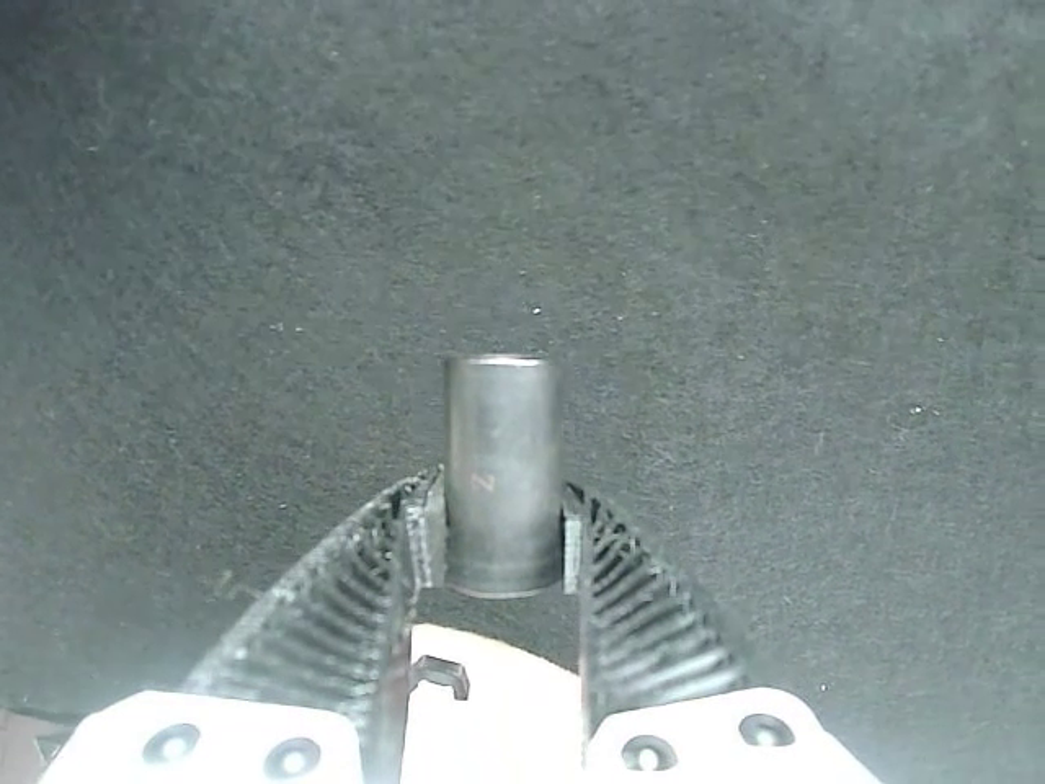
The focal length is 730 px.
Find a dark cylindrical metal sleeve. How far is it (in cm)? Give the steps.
Position in the image: (502, 399)
Edges: (504, 355), (504, 596)
Size in pixels = 596 - 355 = 241 px
Real size ≈ 3.9 cm
Distance from the camera = focal length · real size / size in pixels = 730 · 3.9 / 241 = 11.8 cm
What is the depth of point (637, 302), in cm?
19.6
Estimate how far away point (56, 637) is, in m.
0.22
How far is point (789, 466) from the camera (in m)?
0.21
